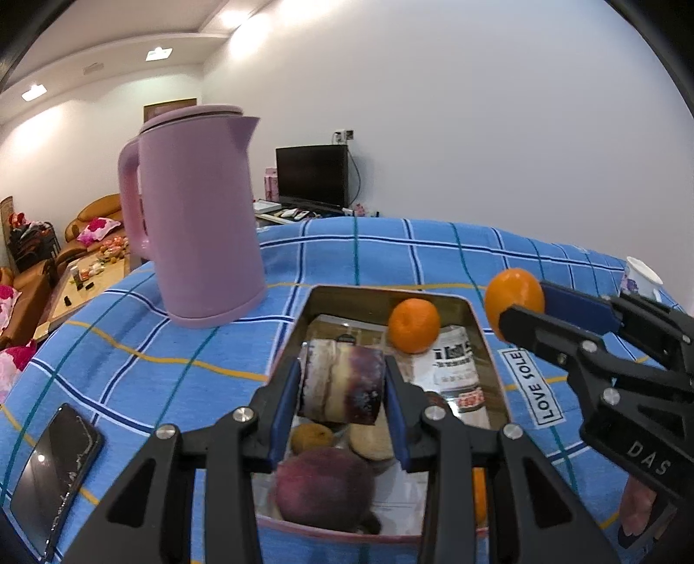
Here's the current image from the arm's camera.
**Question:** Along the viewing direction, how far away is pixel (406, 121)?
**Answer:** around 1288 mm

**Question:** What distance separates pixel (426, 177) from the camera?
**Answer:** around 1372 mm

**Question:** how about pixel (324, 118), is it farther than 800 mm from the camera
(yes/no)
**Answer:** yes

